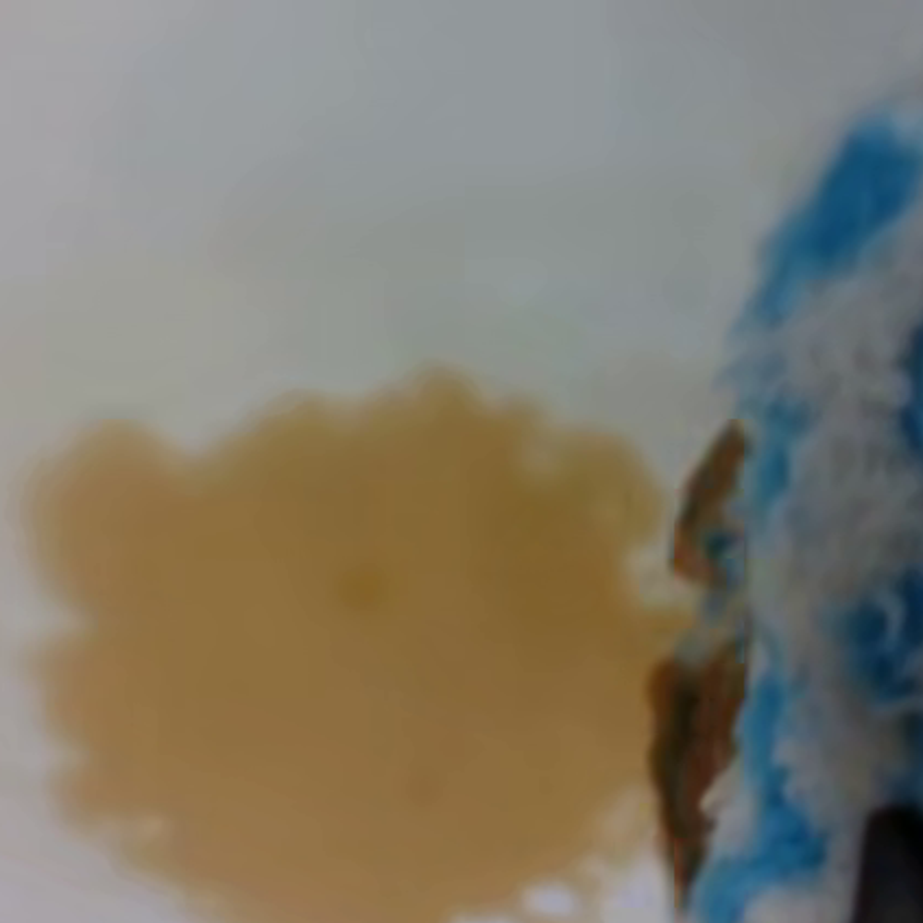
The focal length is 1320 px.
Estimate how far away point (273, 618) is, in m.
0.189
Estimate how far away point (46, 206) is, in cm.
17.5
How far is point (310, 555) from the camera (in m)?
0.188
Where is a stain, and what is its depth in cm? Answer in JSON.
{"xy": [361, 649], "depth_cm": 19.2}
